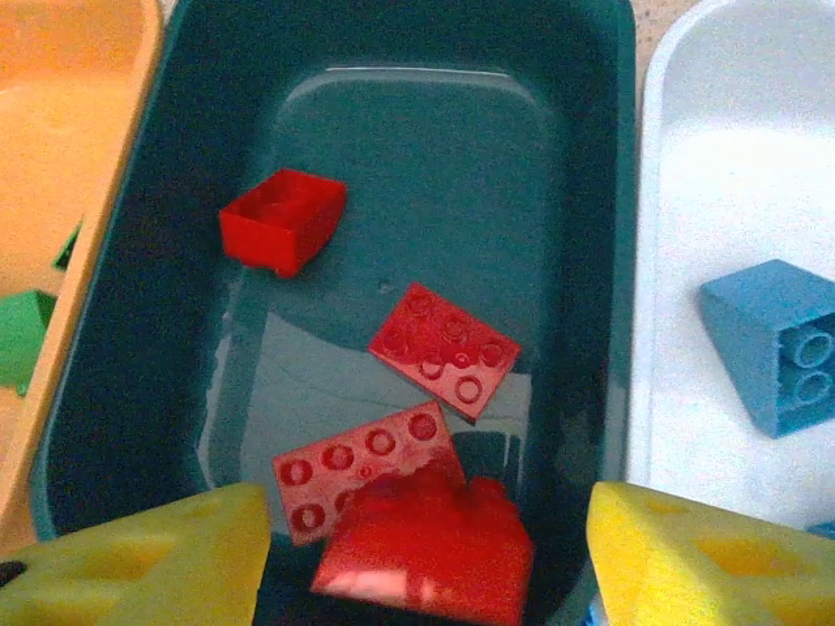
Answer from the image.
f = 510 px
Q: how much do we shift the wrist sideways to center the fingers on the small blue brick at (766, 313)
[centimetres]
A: 11.5 centimetres right
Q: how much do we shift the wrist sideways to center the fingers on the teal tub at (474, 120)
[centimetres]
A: 2.3 centimetres right
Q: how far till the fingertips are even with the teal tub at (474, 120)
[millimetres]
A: About 180 millimetres
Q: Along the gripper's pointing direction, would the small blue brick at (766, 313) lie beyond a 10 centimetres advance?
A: Nope
